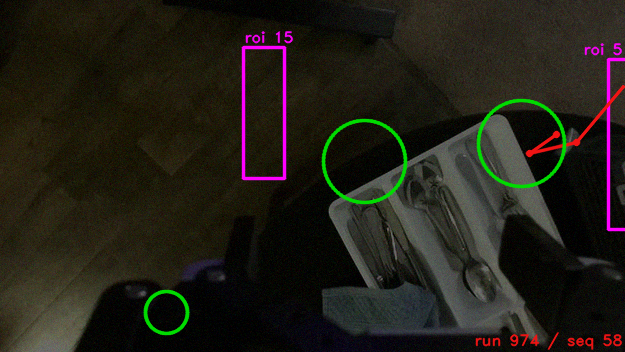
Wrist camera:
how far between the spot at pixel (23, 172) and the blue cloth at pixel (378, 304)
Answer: ~122.2 centimeters
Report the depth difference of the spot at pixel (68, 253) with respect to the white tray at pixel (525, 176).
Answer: ~78.0 centimeters
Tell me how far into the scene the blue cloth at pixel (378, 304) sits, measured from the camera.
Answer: ~61.4 centimeters
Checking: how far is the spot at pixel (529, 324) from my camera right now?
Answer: ~62.3 centimeters
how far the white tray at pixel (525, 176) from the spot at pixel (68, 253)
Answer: ~132.5 centimeters
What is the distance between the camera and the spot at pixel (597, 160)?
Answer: ~60.9 centimeters
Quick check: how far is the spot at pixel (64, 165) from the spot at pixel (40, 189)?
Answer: ~10.8 centimeters
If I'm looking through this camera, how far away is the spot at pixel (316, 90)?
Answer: ~135.6 centimeters
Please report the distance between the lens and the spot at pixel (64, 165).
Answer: ~134.4 centimeters
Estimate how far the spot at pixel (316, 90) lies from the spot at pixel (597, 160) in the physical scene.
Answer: ~86.4 centimeters
